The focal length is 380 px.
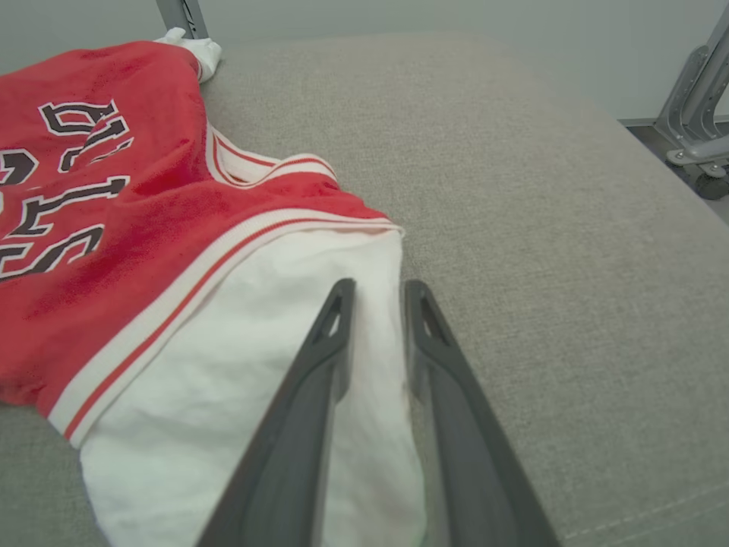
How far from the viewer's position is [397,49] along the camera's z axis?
1.096 feet

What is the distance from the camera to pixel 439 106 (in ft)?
0.852

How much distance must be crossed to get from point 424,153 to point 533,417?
15.8cm

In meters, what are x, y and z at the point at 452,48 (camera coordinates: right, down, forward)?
(0.081, -0.209, 0.335)

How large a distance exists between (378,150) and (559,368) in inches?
6.19

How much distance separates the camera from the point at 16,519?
0.116 metres

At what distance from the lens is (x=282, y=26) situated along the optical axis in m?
0.629

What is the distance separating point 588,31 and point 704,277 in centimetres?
74.6

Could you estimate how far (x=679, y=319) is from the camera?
0.491ft

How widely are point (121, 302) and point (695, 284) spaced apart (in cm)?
24.4

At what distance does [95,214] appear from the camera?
0.589ft

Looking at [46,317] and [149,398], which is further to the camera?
[46,317]

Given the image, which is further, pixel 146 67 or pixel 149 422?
pixel 146 67

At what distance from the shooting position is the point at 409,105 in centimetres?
26.2

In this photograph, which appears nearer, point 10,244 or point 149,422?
point 149,422

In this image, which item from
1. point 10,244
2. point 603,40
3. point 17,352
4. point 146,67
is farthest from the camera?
point 603,40

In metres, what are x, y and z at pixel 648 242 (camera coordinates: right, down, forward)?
(0.143, -0.016, 0.176)

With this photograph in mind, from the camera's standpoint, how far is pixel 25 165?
0.217 meters

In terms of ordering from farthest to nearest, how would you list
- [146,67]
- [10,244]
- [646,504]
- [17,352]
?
[146,67] > [10,244] > [17,352] > [646,504]

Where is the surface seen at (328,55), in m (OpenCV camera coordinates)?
(-0.032, -0.196, 0.330)

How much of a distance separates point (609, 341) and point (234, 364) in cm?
14.2

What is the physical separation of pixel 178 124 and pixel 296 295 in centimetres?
13.9

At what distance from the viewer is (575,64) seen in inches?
28.35
